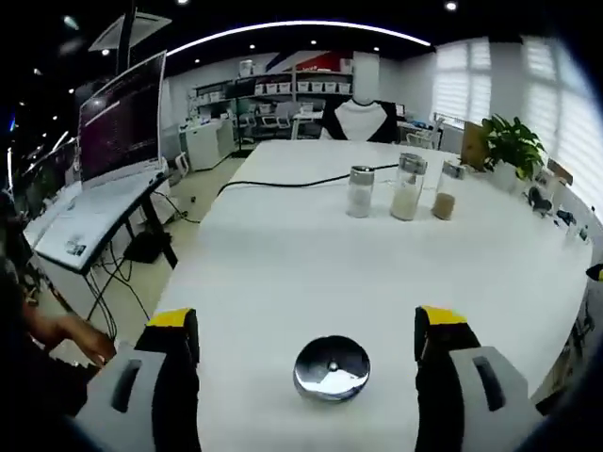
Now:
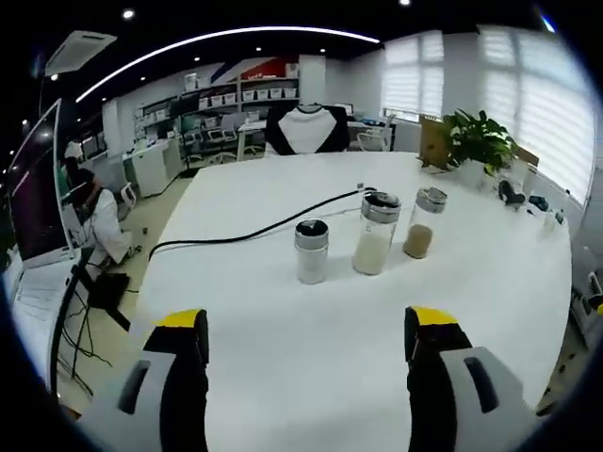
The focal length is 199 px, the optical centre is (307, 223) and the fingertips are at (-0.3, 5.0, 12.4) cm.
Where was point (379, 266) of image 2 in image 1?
[410, 214]
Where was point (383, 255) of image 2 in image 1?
[414, 206]
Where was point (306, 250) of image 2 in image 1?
[356, 185]
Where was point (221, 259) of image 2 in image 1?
[284, 196]
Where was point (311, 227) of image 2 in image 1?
[362, 168]
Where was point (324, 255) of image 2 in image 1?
[369, 197]
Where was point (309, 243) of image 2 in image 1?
[359, 178]
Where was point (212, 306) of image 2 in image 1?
[274, 223]
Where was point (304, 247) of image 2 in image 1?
[355, 182]
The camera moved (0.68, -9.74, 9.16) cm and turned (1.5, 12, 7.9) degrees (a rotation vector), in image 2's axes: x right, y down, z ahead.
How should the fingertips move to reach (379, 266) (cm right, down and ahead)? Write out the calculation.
Match in image 1: (410, 214)
Lens distortion: too large to triangulate
Depth ≈ 28.9 cm
Right of the camera ≈ 11.0 cm
Down from the camera ≈ 6.5 cm
From the fingertips = (right, down, depth) − fingertips = (11.0, 6.5, 28.9) − (-0.3, 5.0, 12.4) = (11.3, 1.5, 16.5) cm
Would closing now pinch that exact spot? no
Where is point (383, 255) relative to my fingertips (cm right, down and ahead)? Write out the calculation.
Match in image 1: (414, 206)
Lens distortion: too large to triangulate
Depth ≈ 28.0 cm
Right of the camera ≈ 11.4 cm
Down from the camera ≈ 4.8 cm
From the fingertips = (right, down, depth) − fingertips = (11.4, 4.8, 28.0) − (-0.3, 5.0, 12.4) = (11.7, -0.2, 15.6) cm
Would closing now pinch that exact spot? no
